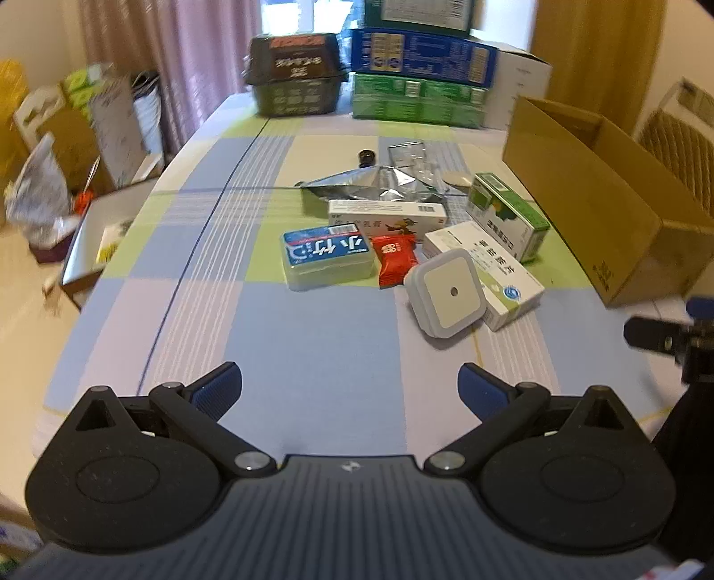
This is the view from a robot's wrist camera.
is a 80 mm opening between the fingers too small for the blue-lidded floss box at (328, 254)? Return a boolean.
False

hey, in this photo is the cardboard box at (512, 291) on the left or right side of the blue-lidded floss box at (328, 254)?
Right.

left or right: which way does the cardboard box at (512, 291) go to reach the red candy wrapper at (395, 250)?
Left.

